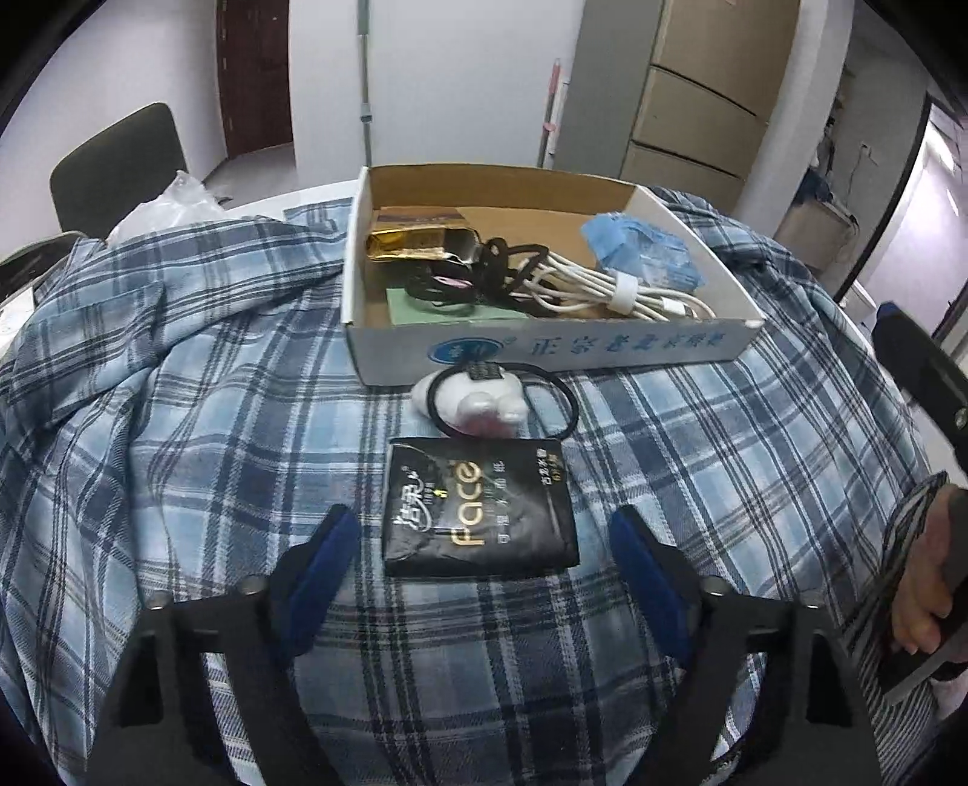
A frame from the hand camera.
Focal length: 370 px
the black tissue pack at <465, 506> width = 2.4 in
